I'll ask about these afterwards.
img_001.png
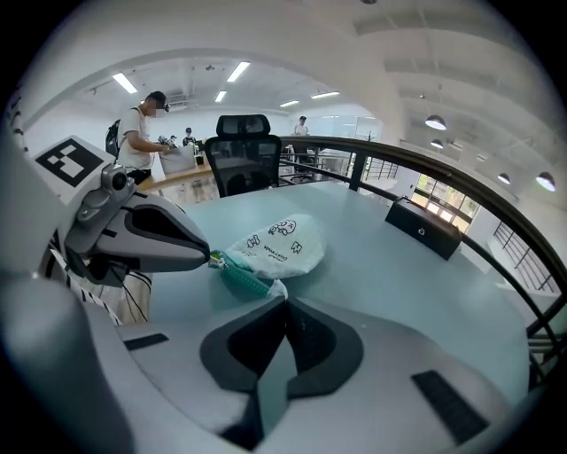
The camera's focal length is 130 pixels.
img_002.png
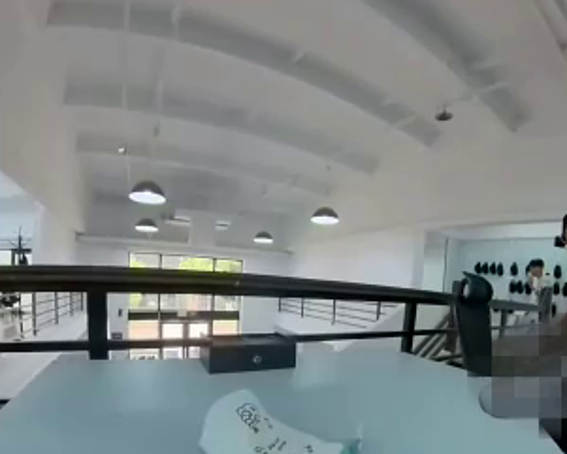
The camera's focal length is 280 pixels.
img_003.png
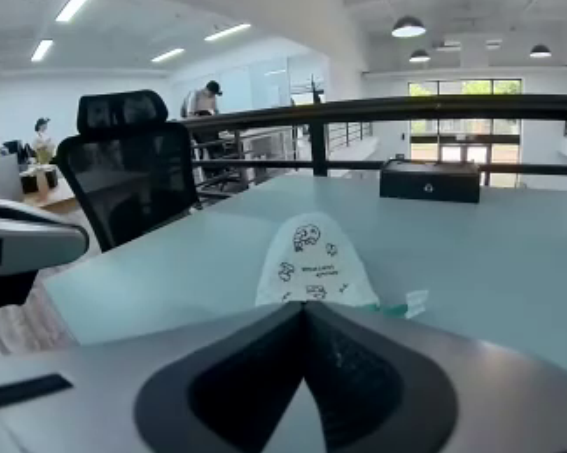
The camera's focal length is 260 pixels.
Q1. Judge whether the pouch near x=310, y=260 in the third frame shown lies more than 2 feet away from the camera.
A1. No

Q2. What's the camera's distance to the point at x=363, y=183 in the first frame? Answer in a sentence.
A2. That's 2.2 feet.

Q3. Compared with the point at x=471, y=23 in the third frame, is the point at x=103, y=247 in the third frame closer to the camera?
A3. Yes

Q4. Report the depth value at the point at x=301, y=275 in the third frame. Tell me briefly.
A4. About 1.1 feet.

